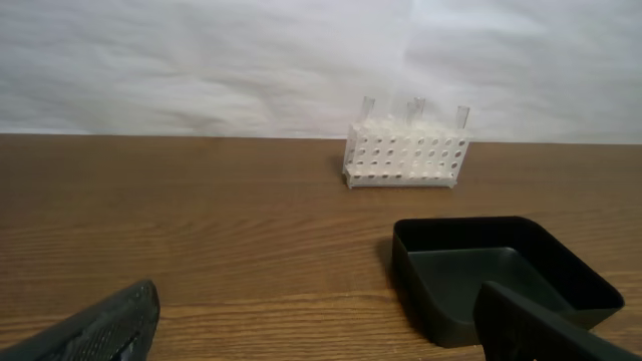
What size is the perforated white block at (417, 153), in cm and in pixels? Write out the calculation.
Physical size ~ 18.4 cm
Edges: (345, 153), (464, 153)
Size in the image = 464 - 345 = 119 px
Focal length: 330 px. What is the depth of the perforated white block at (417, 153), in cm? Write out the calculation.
Depth = focal length * physical size / size in the image = 330 * 18.4 / 119 = 51.0 cm
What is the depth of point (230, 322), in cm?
28.0
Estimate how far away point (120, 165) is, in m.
0.489
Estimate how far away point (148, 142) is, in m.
0.565
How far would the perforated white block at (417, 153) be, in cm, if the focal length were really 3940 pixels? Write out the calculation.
Depth = focal length * physical size / size in the image = 3940 * 18.4 / 119 = 609.2 cm
